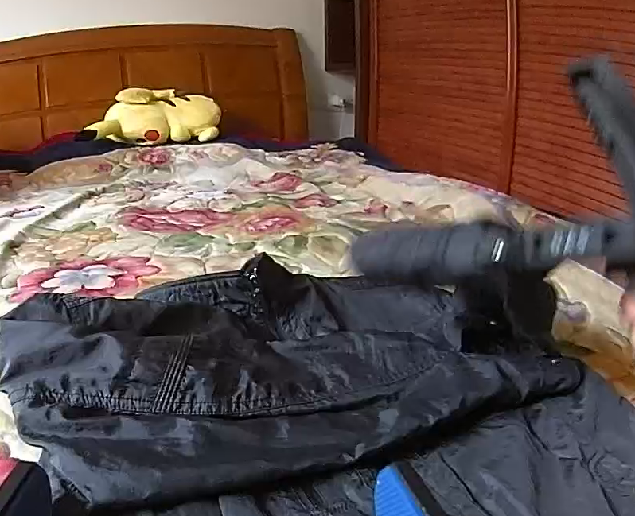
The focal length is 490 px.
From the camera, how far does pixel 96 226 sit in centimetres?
85.7

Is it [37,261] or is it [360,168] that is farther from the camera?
[360,168]

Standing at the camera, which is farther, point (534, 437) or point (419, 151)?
point (419, 151)

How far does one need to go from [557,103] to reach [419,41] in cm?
57.9

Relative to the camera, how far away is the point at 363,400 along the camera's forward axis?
0.367 meters

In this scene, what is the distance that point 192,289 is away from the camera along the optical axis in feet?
1.542

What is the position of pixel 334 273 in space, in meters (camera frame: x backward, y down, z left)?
(-0.676, 0.021, -0.023)

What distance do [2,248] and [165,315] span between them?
495 millimetres

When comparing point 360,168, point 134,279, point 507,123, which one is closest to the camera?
point 134,279

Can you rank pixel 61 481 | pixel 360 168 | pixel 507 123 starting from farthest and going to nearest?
pixel 360 168, pixel 507 123, pixel 61 481

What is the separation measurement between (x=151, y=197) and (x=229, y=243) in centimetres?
42.6

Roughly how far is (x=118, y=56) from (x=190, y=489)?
69.22 inches

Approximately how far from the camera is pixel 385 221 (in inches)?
36.92

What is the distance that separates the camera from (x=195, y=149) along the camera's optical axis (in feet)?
5.054

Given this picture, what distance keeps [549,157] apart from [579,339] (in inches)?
28.30

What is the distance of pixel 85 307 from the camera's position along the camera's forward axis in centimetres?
37.0

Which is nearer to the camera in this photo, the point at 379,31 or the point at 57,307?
the point at 57,307

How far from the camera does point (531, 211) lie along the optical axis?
0.928 m

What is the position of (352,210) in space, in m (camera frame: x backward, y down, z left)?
(-1.027, -0.100, -0.075)

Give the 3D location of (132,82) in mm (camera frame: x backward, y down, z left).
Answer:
(-1660, -675, 643)

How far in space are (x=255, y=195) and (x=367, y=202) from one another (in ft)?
0.862

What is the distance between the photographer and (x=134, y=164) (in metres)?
1.393

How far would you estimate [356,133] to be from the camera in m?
1.810
